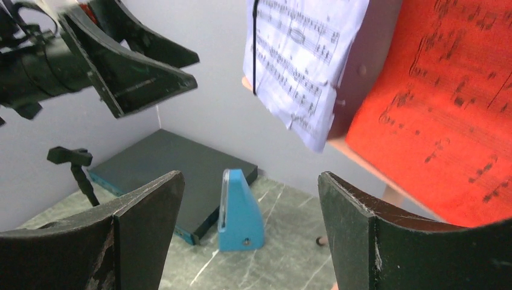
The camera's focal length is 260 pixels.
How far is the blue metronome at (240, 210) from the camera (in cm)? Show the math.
Physical span: about 9.0 cm
Opposite edges: (219, 210), (259, 210)
Span in the image = 259 - 219 = 40 px
Distance from the camera = focal length * physical span / span in the image = 260 * 9.0 / 40 = 58.5 cm
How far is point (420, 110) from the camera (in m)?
0.163
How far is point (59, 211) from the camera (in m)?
0.729
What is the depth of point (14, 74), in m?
0.261
